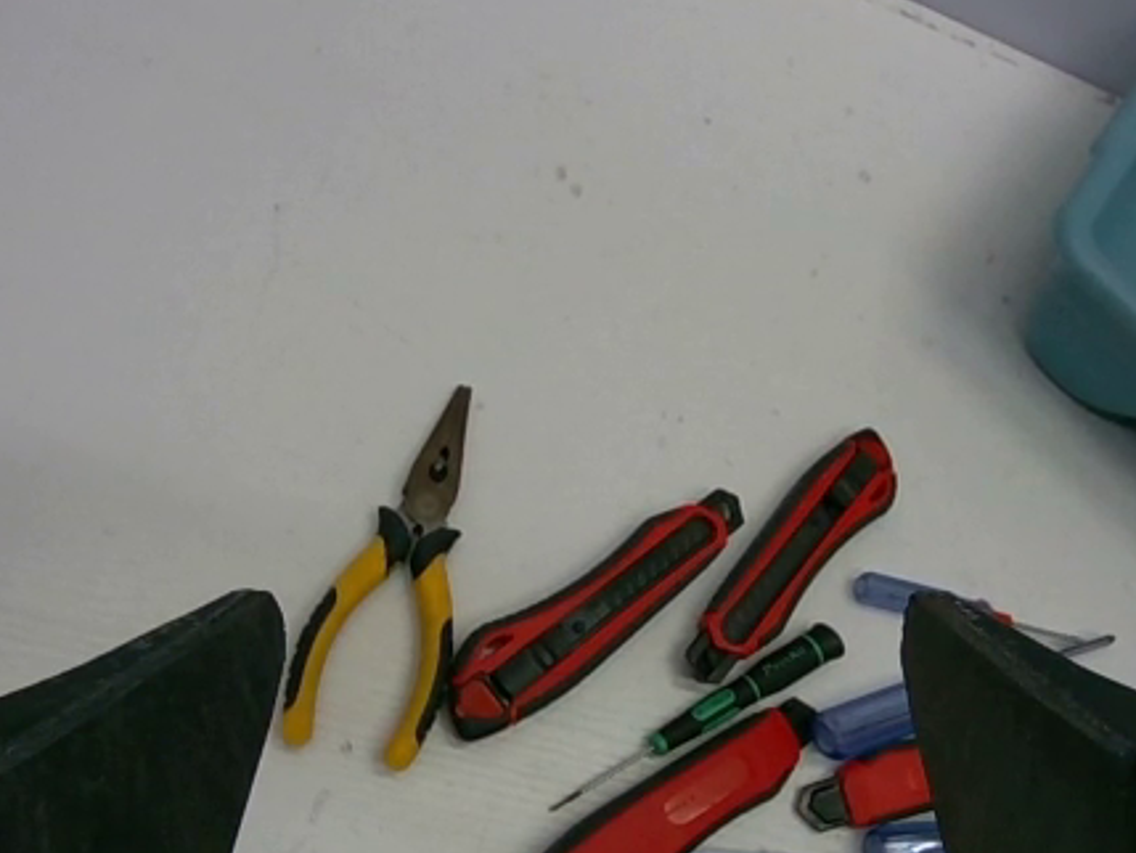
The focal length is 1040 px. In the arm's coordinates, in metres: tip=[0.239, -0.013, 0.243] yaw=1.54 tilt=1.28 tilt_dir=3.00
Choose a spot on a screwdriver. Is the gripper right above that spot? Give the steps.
Screwdriver: at (819, 645)
Going straight down, the gripper lands at: (370, 789)
Gap right in the image ≈ 0.184 m
Gap up in the image ≈ 0.067 m
Image right, in the arm's axes = (cos(yaw), sin(yaw)) = (cos(1.54), sin(1.54)) = (0.031, 1.000)
Image up, in the arm's axes = (-sin(yaw), cos(yaw)) = (-1.000, 0.031)
Move = gap right × image right + gap up × image up = 0.184 × (0.031, 1.000) + 0.067 × (-1.000, 0.031) = (-0.061, 0.186) m
Goal = tip + move = (0.239, -0.013) + (-0.061, 0.186) = (0.178, 0.173) m
Distance to move = √((-0.061)² + 0.186²) = 0.196 m
Lined up (within 0.02 m)? 0.196 ≥ 0.02, so no
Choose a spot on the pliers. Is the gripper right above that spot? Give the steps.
Pliers: at (414, 536)
Going straight down, the gripper lands at: (370, 789)
Gap right in the image ≈ 0.008 m
Gap up in the image ≈ 0.096 m
Image right, in the arm's axes = (cos(yaw), sin(yaw)) = (cos(1.54), sin(1.54)) = (0.031, 1.000)
Image up, in the arm's axes = (-sin(yaw), cos(yaw)) = (-1.000, 0.031)
Move = gap right × image right + gap up × image up = 0.008 × (0.031, 1.000) + 0.096 × (-1.000, 0.031) = (-0.096, 0.011) m
Goal = tip + move = (0.239, -0.013) + (-0.096, 0.011) = (0.143, -0.002) m
Distance to move = √((-0.096)² + 0.011²) = 0.097 m
Lined up (within 0.02 m)? 0.097 ≥ 0.02, so no
